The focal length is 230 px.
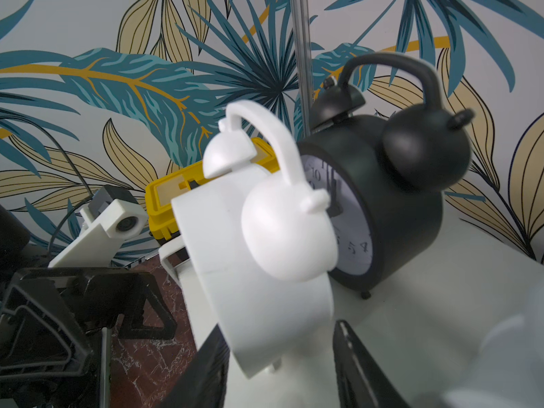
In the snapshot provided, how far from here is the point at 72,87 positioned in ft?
1.561

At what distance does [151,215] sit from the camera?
1.666 ft

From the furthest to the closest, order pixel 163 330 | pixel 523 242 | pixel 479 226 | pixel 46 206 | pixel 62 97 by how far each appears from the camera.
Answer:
pixel 46 206, pixel 62 97, pixel 479 226, pixel 523 242, pixel 163 330

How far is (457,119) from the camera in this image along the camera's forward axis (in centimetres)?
8.2

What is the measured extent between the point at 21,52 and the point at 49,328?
508 millimetres

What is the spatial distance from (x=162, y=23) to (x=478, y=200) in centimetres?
72.1

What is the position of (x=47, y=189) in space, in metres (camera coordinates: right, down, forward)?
(-0.511, -0.031, 0.541)

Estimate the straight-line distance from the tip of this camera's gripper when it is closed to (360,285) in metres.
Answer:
0.054

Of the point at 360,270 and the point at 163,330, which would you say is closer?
the point at 360,270

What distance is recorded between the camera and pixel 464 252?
0.479 ft

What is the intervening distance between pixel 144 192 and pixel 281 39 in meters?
0.546

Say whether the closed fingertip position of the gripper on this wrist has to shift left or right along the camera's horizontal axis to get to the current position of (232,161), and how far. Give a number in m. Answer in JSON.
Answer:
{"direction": "left", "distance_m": 0.021}

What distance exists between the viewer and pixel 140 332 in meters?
0.255

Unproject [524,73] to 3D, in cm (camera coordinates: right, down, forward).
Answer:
(35.2, -16.9, 30.3)

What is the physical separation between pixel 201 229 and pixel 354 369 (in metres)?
0.063

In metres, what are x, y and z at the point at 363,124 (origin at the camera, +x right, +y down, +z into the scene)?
(0.046, -0.037, 0.112)

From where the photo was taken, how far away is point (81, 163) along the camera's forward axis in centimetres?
54.5

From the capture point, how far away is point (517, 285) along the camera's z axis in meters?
0.127

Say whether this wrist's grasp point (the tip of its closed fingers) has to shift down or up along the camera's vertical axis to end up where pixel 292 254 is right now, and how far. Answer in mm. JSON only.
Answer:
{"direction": "up", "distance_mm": 35}

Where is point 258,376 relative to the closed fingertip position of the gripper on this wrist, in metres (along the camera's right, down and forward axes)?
(-0.011, 0.037, 0.029)

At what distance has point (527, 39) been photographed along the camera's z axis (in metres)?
0.288

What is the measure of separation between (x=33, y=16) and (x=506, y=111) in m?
0.793

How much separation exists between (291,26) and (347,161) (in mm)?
682

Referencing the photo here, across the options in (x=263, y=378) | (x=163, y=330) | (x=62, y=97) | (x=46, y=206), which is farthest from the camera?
(x=46, y=206)

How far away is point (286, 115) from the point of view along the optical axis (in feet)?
2.444

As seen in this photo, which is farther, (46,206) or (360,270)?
(46,206)

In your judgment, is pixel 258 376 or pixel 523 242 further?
pixel 523 242
